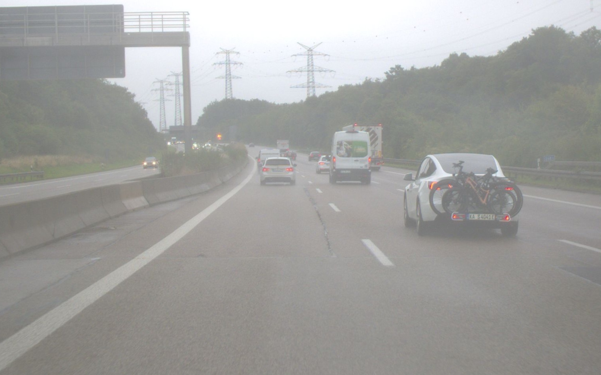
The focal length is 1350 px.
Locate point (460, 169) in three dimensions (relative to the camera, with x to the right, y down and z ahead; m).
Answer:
(2.84, -0.32, 24.05)

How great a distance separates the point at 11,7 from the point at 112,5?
4850 mm

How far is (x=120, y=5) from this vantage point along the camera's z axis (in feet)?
215

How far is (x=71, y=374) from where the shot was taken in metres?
9.63

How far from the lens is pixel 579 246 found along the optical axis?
23.6 meters

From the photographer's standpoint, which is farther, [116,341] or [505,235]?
[505,235]

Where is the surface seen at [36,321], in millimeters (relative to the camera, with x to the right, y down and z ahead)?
(-2532, 1278, 12977)

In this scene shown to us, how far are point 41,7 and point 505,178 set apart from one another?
1787 inches

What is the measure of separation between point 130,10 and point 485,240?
44.9m

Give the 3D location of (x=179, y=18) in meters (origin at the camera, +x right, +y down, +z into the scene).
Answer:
(-5.75, -7.98, 64.24)

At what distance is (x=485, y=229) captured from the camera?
23.5m

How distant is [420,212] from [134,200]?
1500 cm

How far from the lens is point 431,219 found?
24.1 m

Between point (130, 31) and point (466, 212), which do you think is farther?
point (130, 31)

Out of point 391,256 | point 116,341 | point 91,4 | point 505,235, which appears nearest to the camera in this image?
point 116,341

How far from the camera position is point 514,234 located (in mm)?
23222

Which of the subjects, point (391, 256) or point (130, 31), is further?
point (130, 31)

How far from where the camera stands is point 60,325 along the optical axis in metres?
12.4

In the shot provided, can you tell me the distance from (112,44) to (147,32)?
5.92 ft

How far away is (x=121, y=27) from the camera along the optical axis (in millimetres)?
65332

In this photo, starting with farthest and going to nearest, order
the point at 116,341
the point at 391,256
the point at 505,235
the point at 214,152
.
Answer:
the point at 214,152 → the point at 505,235 → the point at 391,256 → the point at 116,341

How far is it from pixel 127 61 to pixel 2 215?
45.9m

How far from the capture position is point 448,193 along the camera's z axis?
24.2 m
